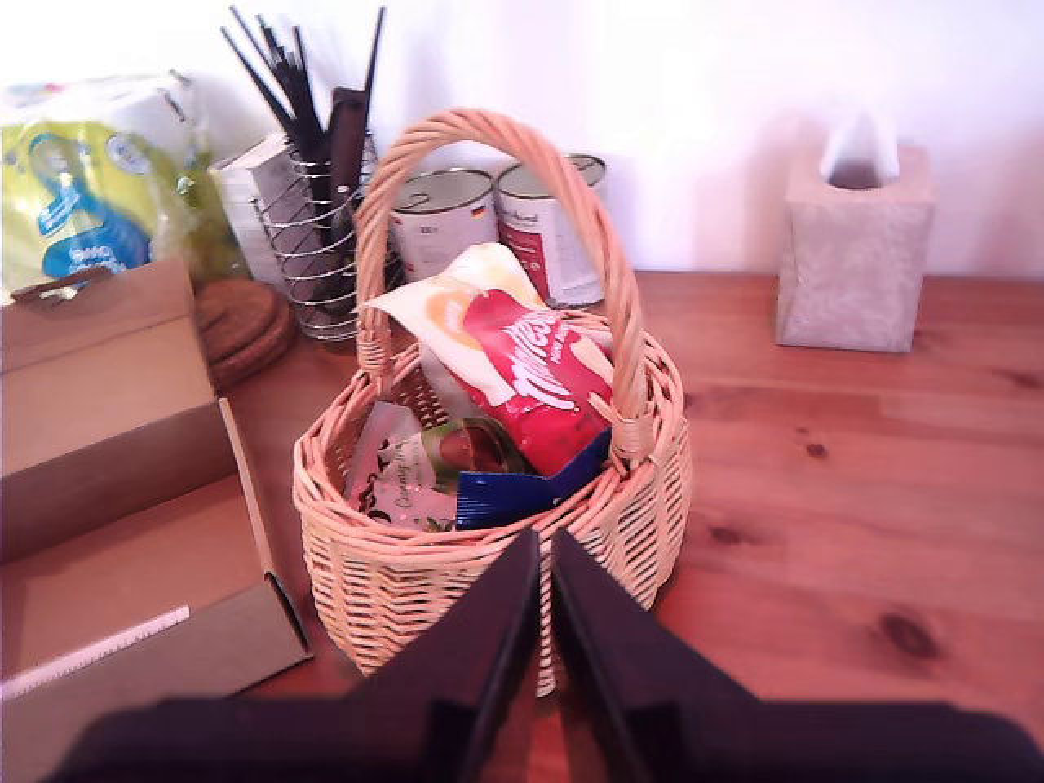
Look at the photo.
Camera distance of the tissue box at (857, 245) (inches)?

20.8 in.

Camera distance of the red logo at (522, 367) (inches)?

13.8 in.

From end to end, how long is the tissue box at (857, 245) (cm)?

17.4 cm.

